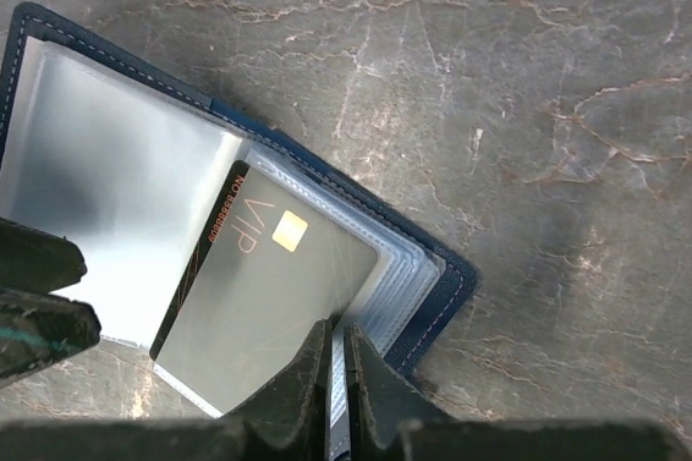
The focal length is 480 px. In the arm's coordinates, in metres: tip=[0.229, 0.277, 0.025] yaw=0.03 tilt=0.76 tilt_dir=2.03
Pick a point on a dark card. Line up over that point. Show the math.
Dark card: pixel (267, 305)
Spot straight below the gripper: (353, 319)
Gap right in the picture ≈ -0.027 m
Gap up in the picture ≈ 0.005 m
Picture right, in the arm's axes = (cos(yaw), sin(yaw)) = (cos(0.03), sin(0.03)) = (1.000, 0.030)
Picture up, in the arm's axes = (-sin(yaw), cos(yaw)) = (-0.030, 1.000)
Move = gap right * picture right + gap up * picture up = -0.027 * (1.000, 0.030) + 0.005 * (-0.030, 1.000) = (-0.027, 0.004) m
Goal = tip + move = (0.229, 0.277) + (-0.027, 0.004) = (0.202, 0.281) m
Distance to move = sqrt((-0.027)^2 + 0.004^2) = 0.027 m
Lined up already (within 0.02 m)? 0.027 >= 0.02, so no
